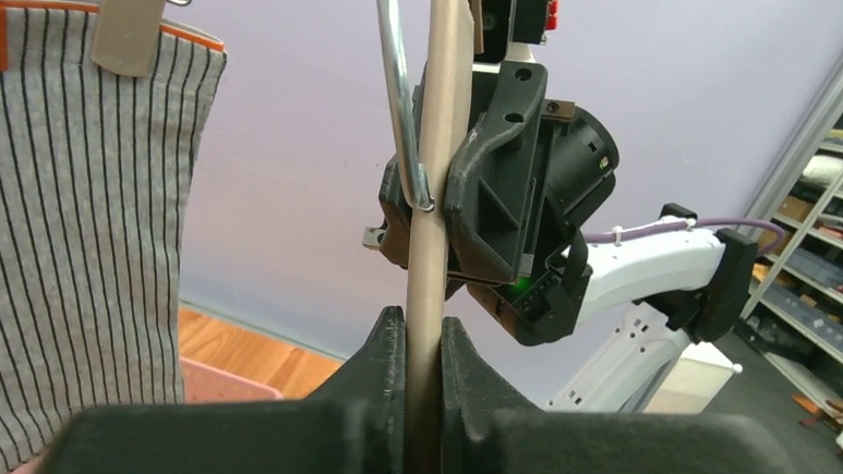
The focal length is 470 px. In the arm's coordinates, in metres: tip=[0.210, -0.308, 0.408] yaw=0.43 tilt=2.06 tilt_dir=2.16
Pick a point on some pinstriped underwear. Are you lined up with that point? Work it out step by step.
Pinstriped underwear: pixel (82, 135)
Spot straight below the gripper: (430, 324)
Error right in the picture ≈ -0.146 m
Error up in the picture ≈ 0.053 m
Picture right, in the arm's axes = (cos(yaw), sin(yaw)) = (cos(0.43), sin(0.43)) = (0.909, 0.417)
Picture up, in the arm's axes = (-sin(yaw), cos(yaw)) = (-0.417, 0.909)
Move = error right * picture right + error up * picture up = -0.146 * (0.909, 0.417) + 0.053 * (-0.417, 0.909) = (-0.155, -0.013) m
Target = tip + move = (0.210, -0.308) + (-0.155, -0.013) = (0.055, -0.321) m
Distance to move = sqrt((-0.155)^2 + (-0.013)^2) = 0.156 m
Lined up (within 0.02 m)? 0.156 >= 0.02, so no
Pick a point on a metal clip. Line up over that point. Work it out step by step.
Metal clip: pixel (416, 187)
Spot straight below the gripper: (430, 324)
Error right in the picture ≈ -0.017 m
Error up in the picture ≈ 0.001 m
Picture right, in the arm's axes = (cos(yaw), sin(yaw)) = (cos(0.43), sin(0.43)) = (0.909, 0.417)
Picture up, in the arm's axes = (-sin(yaw), cos(yaw)) = (-0.417, 0.909)
Move = error right * picture right + error up * picture up = -0.017 * (0.909, 0.417) + 0.001 * (-0.417, 0.909) = (-0.016, -0.006) m
Target = tip + move = (0.210, -0.308) + (-0.016, -0.006) = (0.194, -0.314) m
Distance to move = sqrt((-0.016)^2 + (-0.006)^2) = 0.017 m
Lined up to begin with (within 0.02 m)? 0.017 < 0.02, so yes
